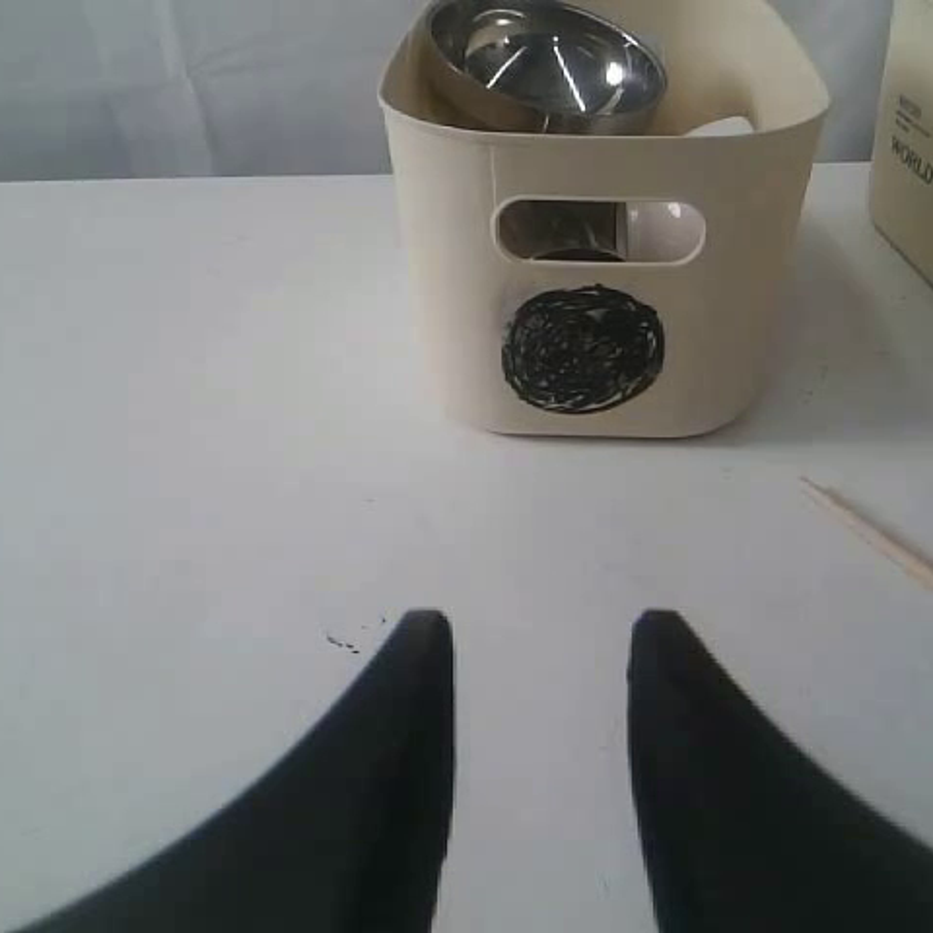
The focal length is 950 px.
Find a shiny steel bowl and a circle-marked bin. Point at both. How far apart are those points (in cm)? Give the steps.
Shiny steel bowl: pixel (521, 67), depth ≈ 48.3 cm
Circle-marked bin: pixel (638, 348), depth ≈ 39.0 cm
Gap across the image ≈ 15.6 cm
Depth gap = 48.3 − 39.0 = 9.3 cm
Distance = √(gap across the image² + depth gap²) = √(15.6² + 9.3²) = 18.2 cm
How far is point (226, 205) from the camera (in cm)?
65.9
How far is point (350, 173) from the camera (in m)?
0.744
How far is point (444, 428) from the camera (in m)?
0.439
